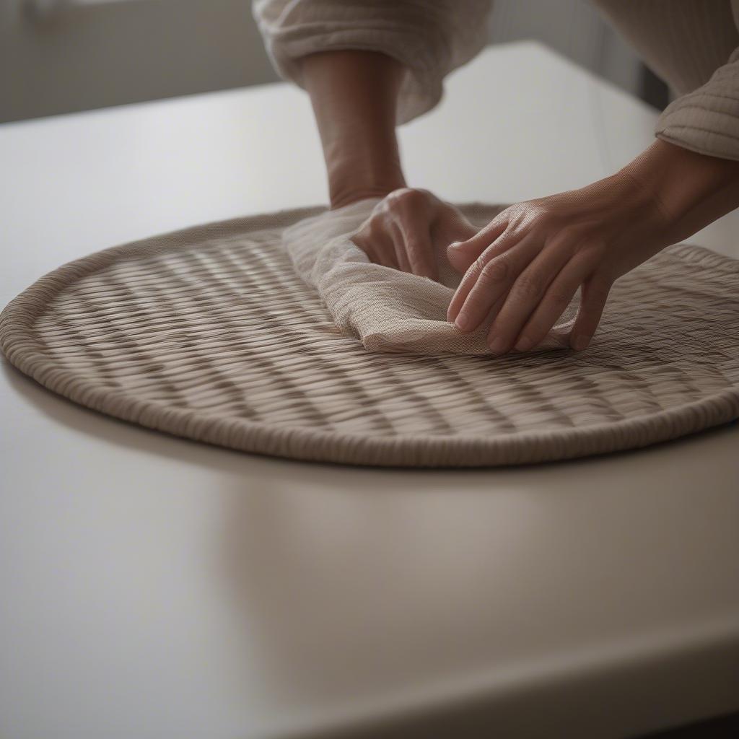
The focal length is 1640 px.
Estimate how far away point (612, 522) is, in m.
1.08
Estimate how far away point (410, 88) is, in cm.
180.7
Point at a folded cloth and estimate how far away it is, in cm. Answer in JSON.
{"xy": [387, 291], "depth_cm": 135.0}
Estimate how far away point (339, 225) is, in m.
1.54
